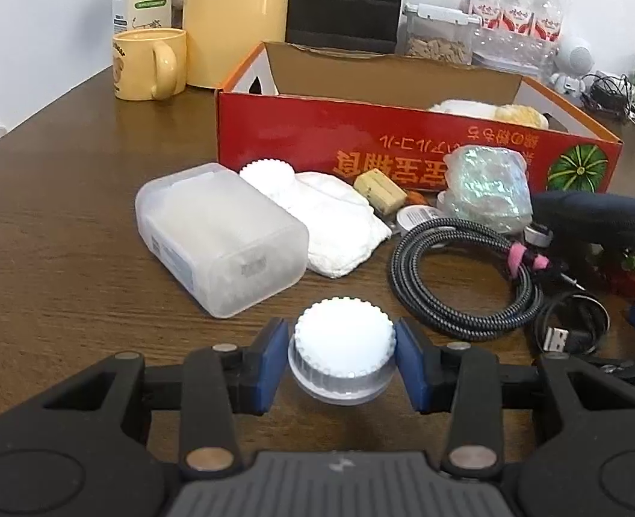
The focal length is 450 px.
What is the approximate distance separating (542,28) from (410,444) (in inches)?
30.05

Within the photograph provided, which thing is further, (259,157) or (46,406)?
(259,157)

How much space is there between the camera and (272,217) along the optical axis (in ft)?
0.755

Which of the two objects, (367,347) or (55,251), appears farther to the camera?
(55,251)

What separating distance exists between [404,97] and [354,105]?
0.248m

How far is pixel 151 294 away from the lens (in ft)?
0.747

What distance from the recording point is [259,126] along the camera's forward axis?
0.996 ft

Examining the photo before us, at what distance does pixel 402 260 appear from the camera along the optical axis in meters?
0.245

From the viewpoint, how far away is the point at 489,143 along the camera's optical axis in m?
0.305

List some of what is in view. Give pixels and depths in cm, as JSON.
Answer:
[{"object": "red cardboard box", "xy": [406, 149], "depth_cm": 31.5}, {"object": "white ribbed cap", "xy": [343, 347], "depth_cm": 14.5}, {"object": "bench", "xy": [15, 272], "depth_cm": 22.7}, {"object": "frosted plastic container", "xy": [219, 240], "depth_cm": 21.2}, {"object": "iridescent crumpled wrapper", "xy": [490, 189], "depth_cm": 26.0}, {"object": "small tan block", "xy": [380, 189], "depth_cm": 29.4}]

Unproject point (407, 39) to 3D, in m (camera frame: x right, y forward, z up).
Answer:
(0.138, 0.631, 0.339)

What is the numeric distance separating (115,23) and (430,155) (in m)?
0.528

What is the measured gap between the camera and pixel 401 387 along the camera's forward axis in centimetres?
19.2

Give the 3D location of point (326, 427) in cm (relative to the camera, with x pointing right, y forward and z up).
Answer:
(0.3, 17.4, -6.9)

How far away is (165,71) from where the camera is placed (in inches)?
17.22

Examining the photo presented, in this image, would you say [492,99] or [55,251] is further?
[492,99]

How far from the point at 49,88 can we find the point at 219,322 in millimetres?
828

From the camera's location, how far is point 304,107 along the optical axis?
296 mm
